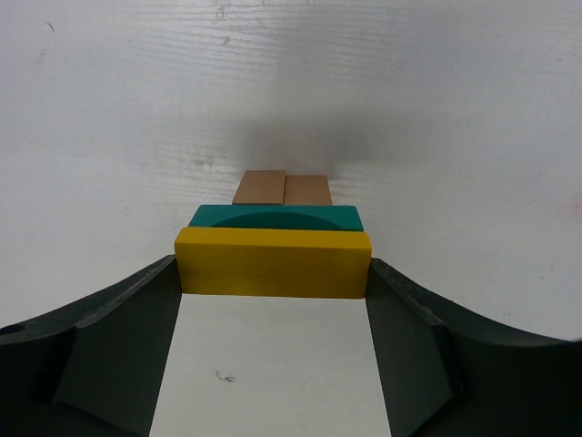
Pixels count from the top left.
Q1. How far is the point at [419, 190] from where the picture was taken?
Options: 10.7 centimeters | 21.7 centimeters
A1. 21.7 centimeters

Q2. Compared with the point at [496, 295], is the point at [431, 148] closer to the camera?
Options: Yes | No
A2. Yes

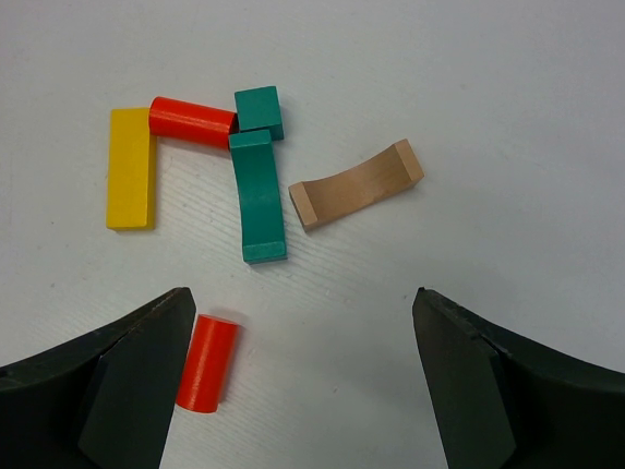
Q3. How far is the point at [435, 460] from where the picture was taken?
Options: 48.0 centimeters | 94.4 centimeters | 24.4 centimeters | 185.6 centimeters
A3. 24.4 centimeters

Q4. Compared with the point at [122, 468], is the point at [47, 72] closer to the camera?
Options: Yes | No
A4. No

